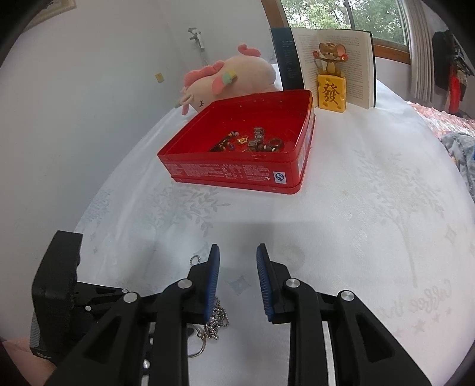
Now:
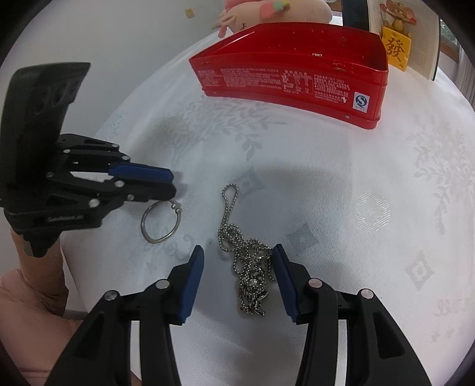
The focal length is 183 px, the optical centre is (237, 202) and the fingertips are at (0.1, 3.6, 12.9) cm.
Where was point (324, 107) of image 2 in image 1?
[255, 185]
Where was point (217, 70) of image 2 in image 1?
[178, 164]
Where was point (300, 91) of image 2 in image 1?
[236, 177]
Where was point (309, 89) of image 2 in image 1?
[242, 175]
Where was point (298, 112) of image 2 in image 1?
[239, 192]
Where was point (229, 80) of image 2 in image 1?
[188, 172]
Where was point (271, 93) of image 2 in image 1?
[218, 180]
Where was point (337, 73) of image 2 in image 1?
[257, 161]
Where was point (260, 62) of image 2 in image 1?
[205, 159]
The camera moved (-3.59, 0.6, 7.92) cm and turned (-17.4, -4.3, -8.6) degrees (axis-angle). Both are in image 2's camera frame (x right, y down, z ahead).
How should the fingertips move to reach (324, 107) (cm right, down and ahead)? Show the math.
Match in image 1: (255, 185)
Lens distortion: too large to triangulate
Estimated depth ~ 15.4 cm
Right of the camera ~ 9.0 cm
Down from the camera ~ -9.8 cm
From the fingertips = (right, down, depth) - fingertips = (9.0, -9.8, 15.4) - (0.1, 3.6, 12.9) = (8.9, -13.4, 2.5) cm
Between the fingers? no
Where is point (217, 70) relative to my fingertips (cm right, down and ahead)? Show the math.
Match in image 1: (178, 164)
Lens distortion: too large to triangulate
Estimated depth ~ 18.6 cm
Right of the camera ~ -2.5 cm
Down from the camera ~ -16.7 cm
From the fingertips = (right, down, depth) - fingertips = (-2.5, -16.7, 18.6) - (0.1, 3.6, 12.9) = (-2.6, -20.3, 5.7) cm
Between the fingers? no
